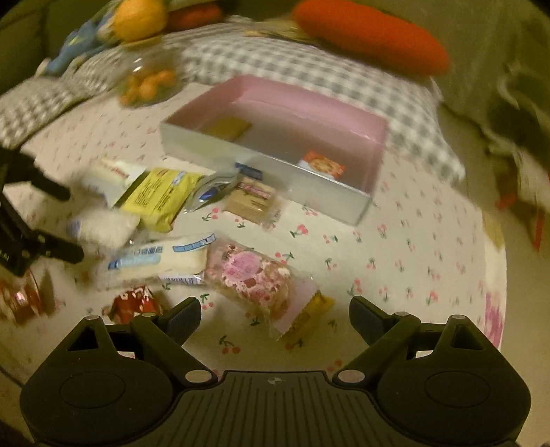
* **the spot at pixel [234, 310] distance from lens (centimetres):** 19.2
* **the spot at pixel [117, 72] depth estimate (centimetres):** 35.0
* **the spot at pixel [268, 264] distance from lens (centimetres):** 17.6
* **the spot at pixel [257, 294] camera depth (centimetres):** 16.0
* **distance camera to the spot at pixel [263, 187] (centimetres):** 25.3
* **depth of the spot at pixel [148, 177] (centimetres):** 24.6
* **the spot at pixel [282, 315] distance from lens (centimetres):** 15.7
